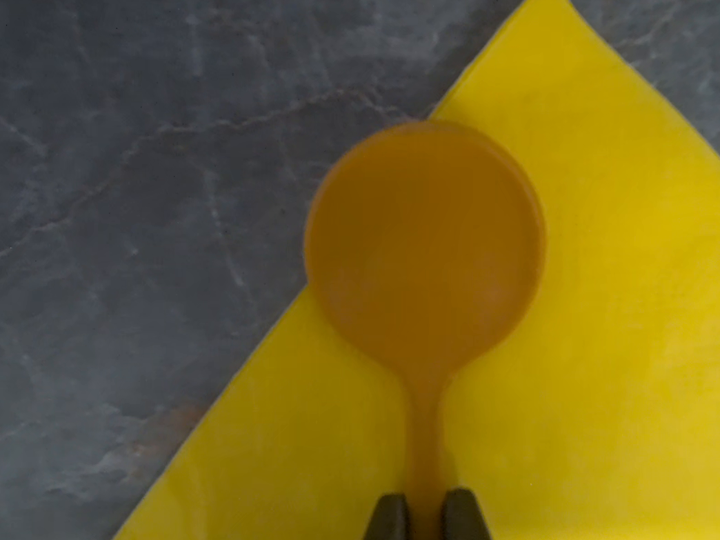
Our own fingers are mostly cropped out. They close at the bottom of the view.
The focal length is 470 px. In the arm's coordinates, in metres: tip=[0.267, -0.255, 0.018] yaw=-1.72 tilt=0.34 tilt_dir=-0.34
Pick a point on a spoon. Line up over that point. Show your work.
Spoon: pixel (425, 252)
Spot straight below the gripper: (409, 504)
Error right in the image ≈ 0.002 m
Error up in the image ≈ 0.053 m
Image right, in the arm's axes = (cos(yaw), sin(yaw)) = (cos(-1.72), sin(-1.72)) = (-0.149, -0.989)
Image up, in the arm's axes = (-sin(yaw), cos(yaw)) = (0.989, -0.149)
Move = error right · image right + error up · image up = 0.002 · (-0.149, -0.989) + 0.053 · (0.989, -0.149) = (0.052, -0.010) m
Target = tip + move = (0.267, -0.255) + (0.052, -0.010) = (0.319, -0.265) m
Length of the move = √(0.052² + (-0.010)²) = 0.053 m
Already lined up (within 0.02 m)? 0.053 ≥ 0.02, so no
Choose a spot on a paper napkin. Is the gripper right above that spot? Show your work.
Paper napkin: pixel (677, 423)
Spot straight below the gripper: (409, 504)
Error right in the image ≈ 0.057 m
Error up in the image ≈ 0.017 m
Image right, in the arm's axes = (cos(yaw), sin(yaw)) = (cos(-1.72), sin(-1.72)) = (-0.149, -0.989)
Image up, in the arm's axes = (-sin(yaw), cos(yaw)) = (0.989, -0.149)
Move = error right · image right + error up · image up = 0.057 · (-0.149, -0.989) + 0.017 · (0.989, -0.149) = (0.008, -0.059) m
Target = tip + move = (0.267, -0.255) + (0.008, -0.059) = (0.275, -0.314) m
Length of the move = √(0.008² + (-0.059)²) = 0.060 m
Lined up (within 0.02 m)? 0.060 ≥ 0.02, so no
